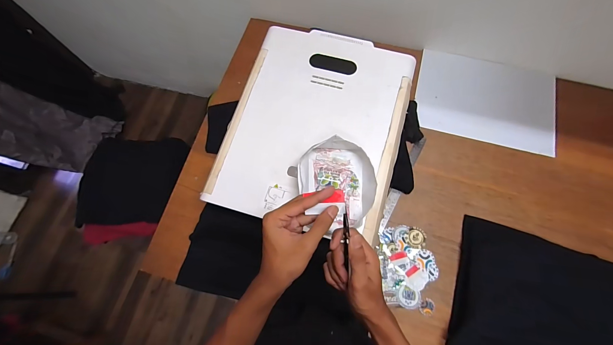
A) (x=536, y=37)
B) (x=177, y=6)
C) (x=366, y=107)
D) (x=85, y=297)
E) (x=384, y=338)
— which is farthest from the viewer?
(x=177, y=6)

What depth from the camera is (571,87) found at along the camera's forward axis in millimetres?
833

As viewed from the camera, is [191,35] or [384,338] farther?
[191,35]

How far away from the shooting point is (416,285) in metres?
0.681

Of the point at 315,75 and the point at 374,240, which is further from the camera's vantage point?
the point at 315,75

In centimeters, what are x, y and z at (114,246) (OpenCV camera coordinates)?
(-106.5, 40.8, 147.2)

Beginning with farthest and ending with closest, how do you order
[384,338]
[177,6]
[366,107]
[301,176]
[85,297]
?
[177,6], [85,297], [366,107], [301,176], [384,338]

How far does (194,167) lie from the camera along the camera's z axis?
797mm

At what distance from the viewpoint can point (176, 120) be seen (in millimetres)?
1815

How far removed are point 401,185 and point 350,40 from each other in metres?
0.418

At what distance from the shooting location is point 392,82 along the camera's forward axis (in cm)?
65.8

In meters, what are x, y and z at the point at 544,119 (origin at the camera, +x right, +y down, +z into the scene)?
(0.721, -0.160, 0.806)

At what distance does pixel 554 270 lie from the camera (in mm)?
693

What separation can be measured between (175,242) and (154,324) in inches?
39.84

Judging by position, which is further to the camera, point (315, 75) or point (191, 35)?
point (191, 35)

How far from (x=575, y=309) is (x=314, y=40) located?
0.953m

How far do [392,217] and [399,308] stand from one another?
0.747ft

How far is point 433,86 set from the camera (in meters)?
0.845

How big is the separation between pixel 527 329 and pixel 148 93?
2.221 m

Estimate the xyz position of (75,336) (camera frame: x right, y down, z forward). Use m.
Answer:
(-1.143, 0.810, 1.313)

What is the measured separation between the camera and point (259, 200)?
0.595 m

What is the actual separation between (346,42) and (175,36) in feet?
4.705

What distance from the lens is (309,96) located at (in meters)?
0.661
